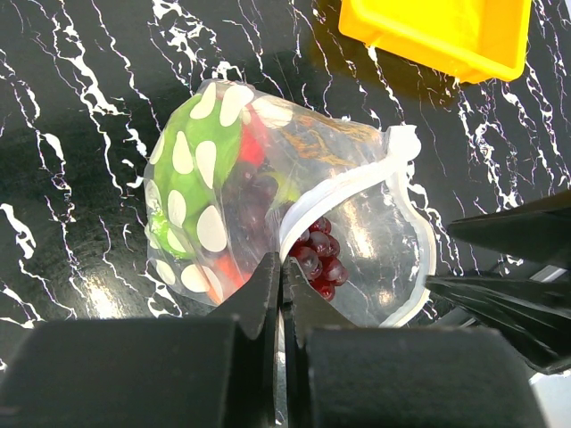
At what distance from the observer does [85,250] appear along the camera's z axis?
0.33 m

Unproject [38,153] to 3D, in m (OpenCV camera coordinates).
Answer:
(-0.227, -0.058, 0.315)

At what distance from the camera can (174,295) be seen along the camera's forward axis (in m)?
0.35

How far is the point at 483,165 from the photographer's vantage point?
49.0 cm

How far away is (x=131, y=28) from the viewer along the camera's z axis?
0.34 m

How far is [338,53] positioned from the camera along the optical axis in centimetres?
41.7

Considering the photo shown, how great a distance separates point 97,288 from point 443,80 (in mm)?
489

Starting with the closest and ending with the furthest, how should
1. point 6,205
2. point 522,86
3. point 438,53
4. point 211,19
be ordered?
point 6,205 → point 211,19 → point 438,53 → point 522,86

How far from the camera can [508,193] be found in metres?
0.51

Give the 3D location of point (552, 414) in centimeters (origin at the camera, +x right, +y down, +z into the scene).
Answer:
(40.8, 30.2, 52.9)

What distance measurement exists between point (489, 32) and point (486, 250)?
11.92 inches

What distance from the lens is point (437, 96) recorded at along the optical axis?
0.47 m

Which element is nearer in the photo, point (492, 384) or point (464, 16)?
point (492, 384)

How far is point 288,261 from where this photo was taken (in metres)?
0.13

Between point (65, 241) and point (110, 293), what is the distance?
0.210 feet

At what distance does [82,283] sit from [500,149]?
0.56 m

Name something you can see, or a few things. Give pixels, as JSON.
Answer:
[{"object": "zipper", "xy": [357, 184]}, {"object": "green fruit", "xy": [192, 196]}]

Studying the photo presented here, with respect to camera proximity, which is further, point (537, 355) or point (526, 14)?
point (526, 14)
